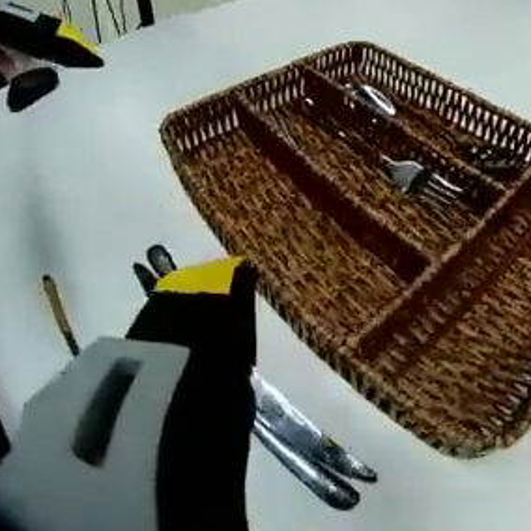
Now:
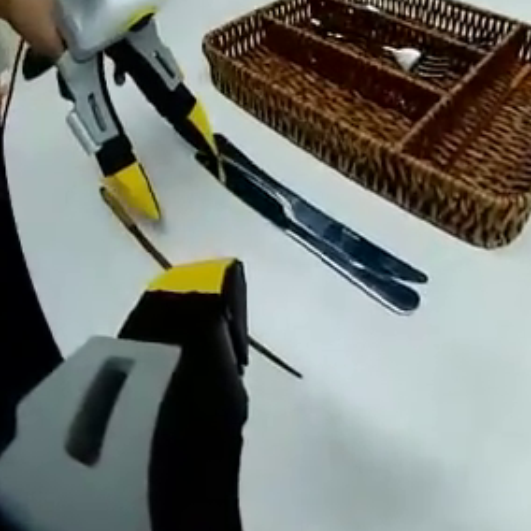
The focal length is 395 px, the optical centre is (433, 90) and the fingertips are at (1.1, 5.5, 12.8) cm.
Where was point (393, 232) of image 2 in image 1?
[342, 419]
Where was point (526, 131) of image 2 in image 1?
out of view
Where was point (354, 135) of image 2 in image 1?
[298, 313]
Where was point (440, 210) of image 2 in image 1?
[400, 416]
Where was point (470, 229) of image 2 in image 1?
[437, 443]
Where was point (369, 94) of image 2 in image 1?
[345, 226]
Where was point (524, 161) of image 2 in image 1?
[530, 345]
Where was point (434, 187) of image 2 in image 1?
[390, 400]
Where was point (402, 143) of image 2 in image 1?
[359, 337]
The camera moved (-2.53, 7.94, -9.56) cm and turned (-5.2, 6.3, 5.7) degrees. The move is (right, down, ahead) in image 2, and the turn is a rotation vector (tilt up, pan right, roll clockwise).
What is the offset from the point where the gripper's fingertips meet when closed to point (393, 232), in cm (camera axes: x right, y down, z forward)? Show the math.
In image 1: (342, 419)
Lens distortion: too large to triangulate
Depth by eye ≈ 27.1 cm
Right of the camera ≈ -2.9 cm
Down from the camera ≈ 10.3 cm
From the fingertips = (right, down, depth) - fingertips = (-2.9, 10.3, 27.1) - (1.1, 5.5, 12.8) = (-4.0, 4.8, 14.3) cm
If I closed now, would that point be between the fingertips? no
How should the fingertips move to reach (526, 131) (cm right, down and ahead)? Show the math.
In image 1: out of view, so can't triangulate
Depth by eye ≈ 36.1 cm
Right of the camera ≈ 8.7 cm
Down from the camera ≈ 3.9 cm
From the fingertips = (right, down, depth) - fingertips = (8.7, 3.9, 36.1) - (1.1, 5.5, 12.8) = (7.6, -1.6, 23.3) cm
If I closed now, would that point be between the fingertips? no
